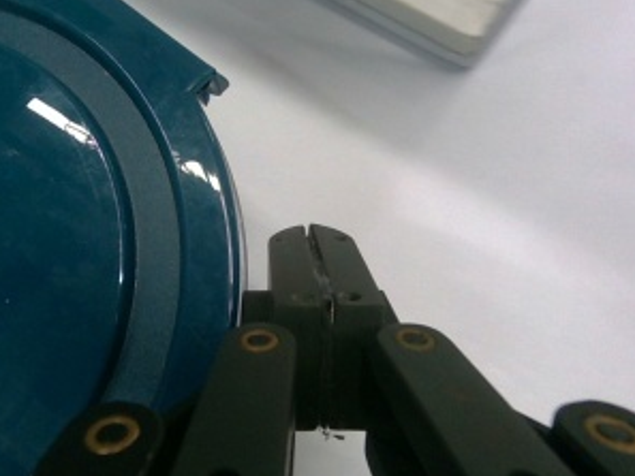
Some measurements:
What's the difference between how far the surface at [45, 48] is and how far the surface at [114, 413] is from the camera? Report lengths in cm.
4.5 centimeters
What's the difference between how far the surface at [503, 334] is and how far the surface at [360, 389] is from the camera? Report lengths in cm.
7.8 centimeters
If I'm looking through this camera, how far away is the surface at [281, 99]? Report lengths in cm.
17.2 centimeters
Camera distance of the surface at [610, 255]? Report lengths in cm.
16.8 centimeters
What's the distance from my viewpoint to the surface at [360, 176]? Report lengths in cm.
16.8 centimeters
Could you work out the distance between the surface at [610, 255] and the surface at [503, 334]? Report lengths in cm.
4.7 centimeters
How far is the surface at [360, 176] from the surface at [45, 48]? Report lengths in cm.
10.5 centimeters
